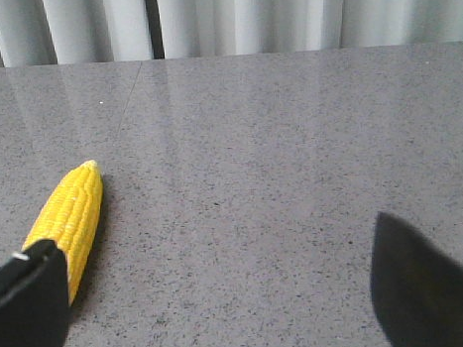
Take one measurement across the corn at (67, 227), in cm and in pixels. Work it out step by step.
True span ≈ 4.8 cm
Opposite edges: (37, 218), (94, 236)
Span in the image = sqrt((94 - 37)^2 + (236 - 218)^2) = 60 px
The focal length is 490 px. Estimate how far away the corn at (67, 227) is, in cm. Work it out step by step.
Distance from the camera = focal length * true span / span in the image = 490 * 4.8 / 60 = 39.2 cm
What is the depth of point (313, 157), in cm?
52.2
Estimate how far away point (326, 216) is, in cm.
44.3
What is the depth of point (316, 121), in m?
0.58
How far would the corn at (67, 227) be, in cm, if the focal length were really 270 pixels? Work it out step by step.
Distance from the camera = focal length * true span / span in the image = 270 * 4.8 / 60 = 21.6 cm
